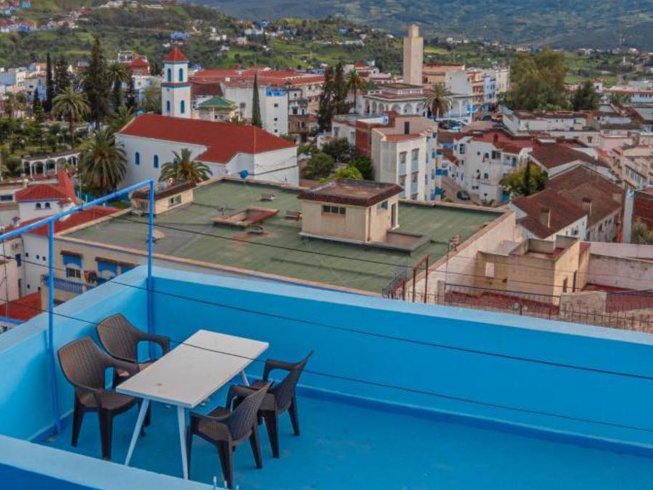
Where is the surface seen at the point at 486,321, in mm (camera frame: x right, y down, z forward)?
(771, 368, 4175)

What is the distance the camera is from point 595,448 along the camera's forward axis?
160 inches

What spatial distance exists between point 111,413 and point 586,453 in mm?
2208

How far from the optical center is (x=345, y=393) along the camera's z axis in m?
4.47

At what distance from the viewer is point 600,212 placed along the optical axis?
37.8 m

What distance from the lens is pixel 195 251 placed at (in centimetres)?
1805

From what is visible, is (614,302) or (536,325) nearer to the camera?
(536,325)

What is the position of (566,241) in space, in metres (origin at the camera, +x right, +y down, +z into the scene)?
(5.82, -0.14, 20.91)

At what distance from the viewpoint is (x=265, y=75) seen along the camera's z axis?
77193 millimetres

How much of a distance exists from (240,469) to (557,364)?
62.0 inches

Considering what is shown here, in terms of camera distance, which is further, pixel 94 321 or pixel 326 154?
pixel 326 154

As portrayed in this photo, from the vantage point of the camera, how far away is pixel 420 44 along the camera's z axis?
75.5 meters

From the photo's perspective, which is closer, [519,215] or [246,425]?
[246,425]

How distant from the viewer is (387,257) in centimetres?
1710

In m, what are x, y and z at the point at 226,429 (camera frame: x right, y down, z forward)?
(-0.44, 0.79, 3.55)

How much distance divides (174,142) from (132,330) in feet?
124

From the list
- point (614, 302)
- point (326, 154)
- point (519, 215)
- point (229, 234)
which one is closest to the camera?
point (614, 302)

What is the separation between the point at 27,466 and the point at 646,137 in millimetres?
64383

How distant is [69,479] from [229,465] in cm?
107

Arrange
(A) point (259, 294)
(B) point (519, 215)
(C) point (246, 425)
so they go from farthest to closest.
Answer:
1. (B) point (519, 215)
2. (A) point (259, 294)
3. (C) point (246, 425)

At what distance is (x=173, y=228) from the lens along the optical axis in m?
20.2

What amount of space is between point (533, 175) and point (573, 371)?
138ft

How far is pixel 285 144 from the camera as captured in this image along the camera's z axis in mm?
41301
